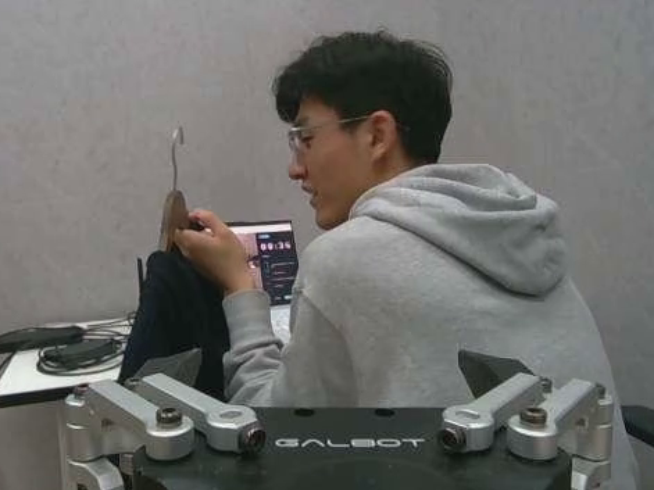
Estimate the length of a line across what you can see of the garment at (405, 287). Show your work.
Actual span ≈ 43.0 cm
Opposite edges: (226, 299), (568, 277)
Span in pixels = √((568 - 226)² + (299 - 277)²) = 343 px
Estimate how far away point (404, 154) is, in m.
0.720
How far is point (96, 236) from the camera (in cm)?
150.1
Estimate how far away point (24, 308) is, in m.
1.455
